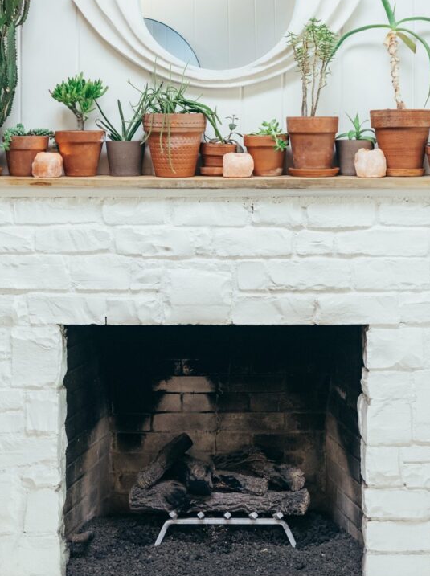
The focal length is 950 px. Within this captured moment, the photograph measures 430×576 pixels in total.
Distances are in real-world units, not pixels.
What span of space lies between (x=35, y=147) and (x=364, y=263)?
3.15 ft

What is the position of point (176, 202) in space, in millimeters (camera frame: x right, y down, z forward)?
(-106, -234, 2615)

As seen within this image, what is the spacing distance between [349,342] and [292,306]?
0.34 metres

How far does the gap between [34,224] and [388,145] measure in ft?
3.27

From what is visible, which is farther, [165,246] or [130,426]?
[130,426]

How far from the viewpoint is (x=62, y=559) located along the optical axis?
273 centimetres

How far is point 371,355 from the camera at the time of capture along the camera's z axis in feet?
8.74

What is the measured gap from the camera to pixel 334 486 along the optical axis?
307cm

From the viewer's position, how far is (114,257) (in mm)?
2635

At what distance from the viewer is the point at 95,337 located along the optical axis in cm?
305

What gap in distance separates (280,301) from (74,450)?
793 millimetres

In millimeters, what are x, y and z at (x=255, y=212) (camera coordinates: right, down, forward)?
(110, -207, 2615)

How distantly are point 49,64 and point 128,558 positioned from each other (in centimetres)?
147

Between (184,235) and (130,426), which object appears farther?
(130,426)

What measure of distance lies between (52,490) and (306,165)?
45.4 inches

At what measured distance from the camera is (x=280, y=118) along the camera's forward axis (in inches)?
107

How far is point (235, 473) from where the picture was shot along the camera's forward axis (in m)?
2.98

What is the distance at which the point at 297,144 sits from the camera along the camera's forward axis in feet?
8.50

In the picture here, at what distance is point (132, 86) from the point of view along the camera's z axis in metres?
2.72

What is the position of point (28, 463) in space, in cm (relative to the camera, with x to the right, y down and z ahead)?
(-53, 50, 270)
